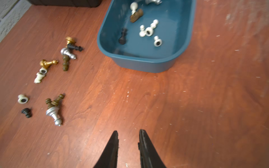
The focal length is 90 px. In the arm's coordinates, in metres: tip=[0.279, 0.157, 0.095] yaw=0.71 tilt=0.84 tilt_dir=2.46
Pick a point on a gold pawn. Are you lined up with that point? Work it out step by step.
Gold pawn: at (48, 63)
Spot straight below the gripper: (140, 129)
Offset right in the image ≈ -0.259 m
Offset up in the image ≈ 0.156 m
Image right, in the arm's axes = (cos(yaw), sin(yaw)) = (cos(0.71), sin(0.71)) = (0.758, 0.652)
Image up, in the arm's axes = (-sin(yaw), cos(yaw)) = (-0.652, 0.758)
Move = offset right · image right + offset up · image up = -0.259 · (0.758, 0.652) + 0.156 · (-0.652, 0.758) = (-0.298, -0.051) m
Goal = tip + move = (0.279, 0.157) + (-0.298, -0.051) = (-0.019, 0.106) m
Distance to move = √((-0.298)² + (-0.051)²) = 0.302 m
Lined up (within 0.02 m)? 0.302 ≥ 0.02, so no
